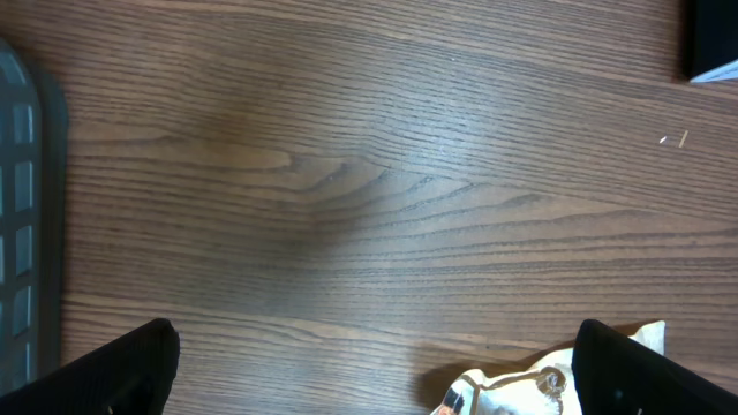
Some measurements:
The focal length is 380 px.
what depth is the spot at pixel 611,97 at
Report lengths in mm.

273 mm

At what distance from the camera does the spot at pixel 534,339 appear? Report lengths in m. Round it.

0.30 m

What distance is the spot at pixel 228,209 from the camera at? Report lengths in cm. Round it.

26 cm

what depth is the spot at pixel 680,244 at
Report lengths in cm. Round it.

30 cm

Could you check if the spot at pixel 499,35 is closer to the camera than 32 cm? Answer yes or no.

yes

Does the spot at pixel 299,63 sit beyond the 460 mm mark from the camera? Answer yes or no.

no

